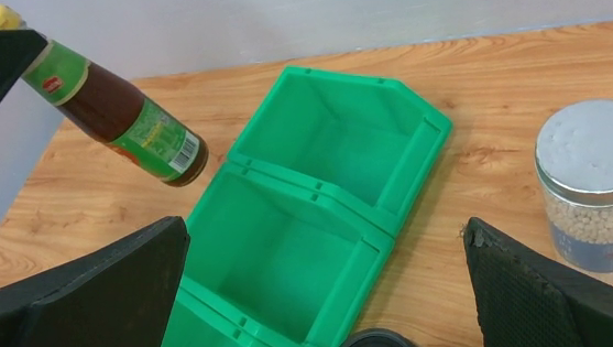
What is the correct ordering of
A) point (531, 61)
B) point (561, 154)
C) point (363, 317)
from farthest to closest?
point (531, 61)
point (363, 317)
point (561, 154)

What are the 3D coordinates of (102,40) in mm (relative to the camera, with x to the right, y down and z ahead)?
(-310, -204, 739)

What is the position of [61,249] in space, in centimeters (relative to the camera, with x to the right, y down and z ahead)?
(-33.7, 10.4, 67.5)

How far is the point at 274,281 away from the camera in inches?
18.35

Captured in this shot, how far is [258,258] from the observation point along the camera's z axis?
49.1 centimetres

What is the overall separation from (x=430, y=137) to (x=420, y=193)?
54mm

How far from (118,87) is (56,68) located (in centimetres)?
4.5

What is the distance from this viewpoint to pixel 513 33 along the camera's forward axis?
47.1cm

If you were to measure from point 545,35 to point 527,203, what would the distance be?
0.185m

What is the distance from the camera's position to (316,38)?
0.581 metres

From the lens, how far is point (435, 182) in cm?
43.4

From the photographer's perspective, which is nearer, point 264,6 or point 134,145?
point 134,145

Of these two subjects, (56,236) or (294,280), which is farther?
(56,236)

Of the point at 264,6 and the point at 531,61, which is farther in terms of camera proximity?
the point at 264,6

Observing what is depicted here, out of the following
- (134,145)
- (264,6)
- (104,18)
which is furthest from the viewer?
(104,18)

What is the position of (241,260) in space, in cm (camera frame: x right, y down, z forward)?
(-6.6, 9.0, 49.6)

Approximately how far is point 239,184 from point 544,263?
1.298ft

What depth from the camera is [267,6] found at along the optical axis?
1.830ft

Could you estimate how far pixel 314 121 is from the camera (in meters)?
0.530

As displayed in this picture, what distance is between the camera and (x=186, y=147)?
1.318ft

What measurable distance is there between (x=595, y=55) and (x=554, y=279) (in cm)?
41.3

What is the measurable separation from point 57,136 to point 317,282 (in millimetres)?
628

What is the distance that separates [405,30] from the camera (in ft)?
1.716
